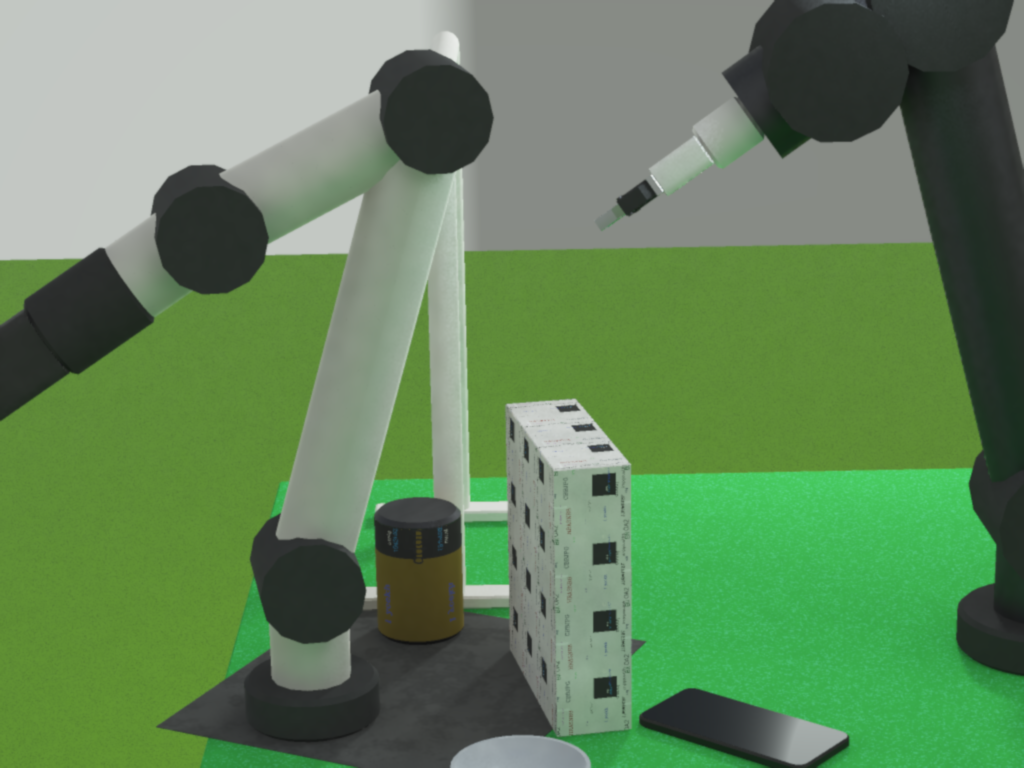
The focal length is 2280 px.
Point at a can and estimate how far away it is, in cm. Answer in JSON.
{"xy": [419, 570], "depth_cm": 190.7}
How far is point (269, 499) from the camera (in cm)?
428.9
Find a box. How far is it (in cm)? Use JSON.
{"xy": [570, 565], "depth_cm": 171.2}
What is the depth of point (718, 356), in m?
5.205
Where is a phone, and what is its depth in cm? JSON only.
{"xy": [744, 730], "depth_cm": 173.8}
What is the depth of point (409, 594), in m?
1.914
